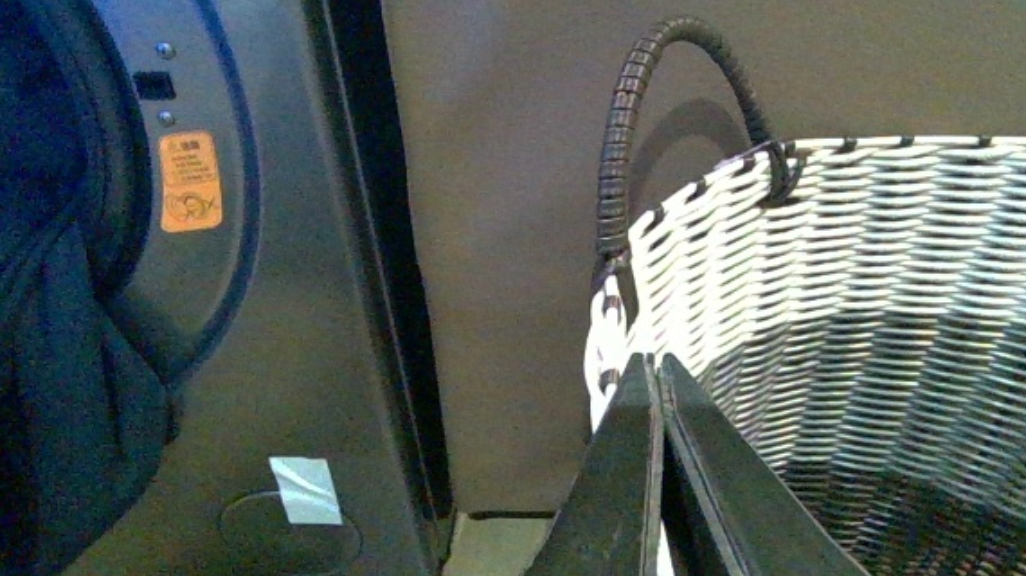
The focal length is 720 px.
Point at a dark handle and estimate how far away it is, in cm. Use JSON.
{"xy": [618, 144], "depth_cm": 27.6}
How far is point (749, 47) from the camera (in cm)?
37.8
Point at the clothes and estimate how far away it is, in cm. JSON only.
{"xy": [63, 366], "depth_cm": 42.7}
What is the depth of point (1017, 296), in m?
0.44
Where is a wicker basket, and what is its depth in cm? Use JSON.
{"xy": [900, 294], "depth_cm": 44.9}
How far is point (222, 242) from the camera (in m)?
0.43
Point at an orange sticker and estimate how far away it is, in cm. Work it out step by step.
Location: (189, 179)
Edges: (161, 182), (221, 180)
Span in pixels = √((221 - 161)² + (182 - 180)²) = 60 px
Actual span ≈ 3.6 cm
Depth = focal length × actual span / span in pixels = 720 × 3.6 / 60 = 43.2 cm
